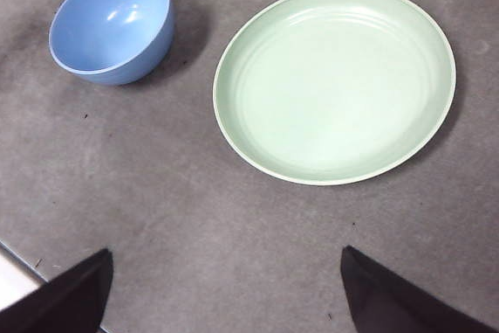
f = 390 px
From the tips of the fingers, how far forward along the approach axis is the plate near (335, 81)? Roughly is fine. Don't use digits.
Twenty-five centimetres.

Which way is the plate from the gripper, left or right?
Right.

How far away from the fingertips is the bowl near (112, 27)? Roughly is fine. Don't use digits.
Forty centimetres.

